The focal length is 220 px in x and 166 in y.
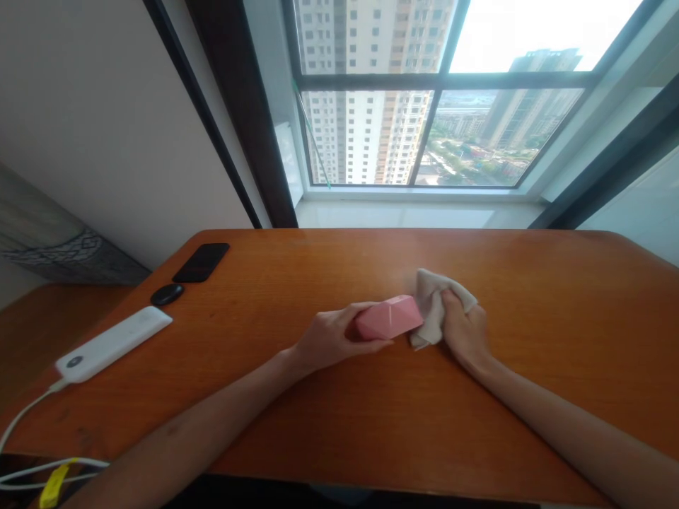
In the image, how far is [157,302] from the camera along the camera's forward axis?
0.460 metres

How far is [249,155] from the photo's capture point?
0.576 meters

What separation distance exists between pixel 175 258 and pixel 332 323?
50.8cm

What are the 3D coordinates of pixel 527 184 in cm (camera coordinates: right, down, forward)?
(171.2, -83.8, 194.5)

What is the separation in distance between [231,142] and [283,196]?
0.227 meters

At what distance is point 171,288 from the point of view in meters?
0.488

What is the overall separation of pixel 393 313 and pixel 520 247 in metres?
0.468

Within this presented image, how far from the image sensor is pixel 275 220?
0.758 metres

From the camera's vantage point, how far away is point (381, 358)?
0.356m

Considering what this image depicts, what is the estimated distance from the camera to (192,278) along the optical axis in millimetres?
514

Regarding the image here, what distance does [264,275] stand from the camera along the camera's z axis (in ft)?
1.664

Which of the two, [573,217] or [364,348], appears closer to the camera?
[364,348]

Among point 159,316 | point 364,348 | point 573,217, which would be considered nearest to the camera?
point 364,348

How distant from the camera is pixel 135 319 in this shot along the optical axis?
0.412m

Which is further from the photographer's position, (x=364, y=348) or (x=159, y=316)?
(x=159, y=316)

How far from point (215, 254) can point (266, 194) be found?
0.926 feet

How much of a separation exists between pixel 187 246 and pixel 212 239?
6.7cm

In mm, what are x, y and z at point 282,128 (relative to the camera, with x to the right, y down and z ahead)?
(-414, -1201, 1564)

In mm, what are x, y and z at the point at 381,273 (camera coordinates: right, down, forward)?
(95, 57, 488)

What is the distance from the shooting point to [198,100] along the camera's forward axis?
1.304ft

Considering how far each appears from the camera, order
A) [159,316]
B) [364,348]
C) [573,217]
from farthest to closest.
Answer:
[573,217] → [159,316] → [364,348]

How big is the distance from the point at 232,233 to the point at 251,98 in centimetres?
44.1
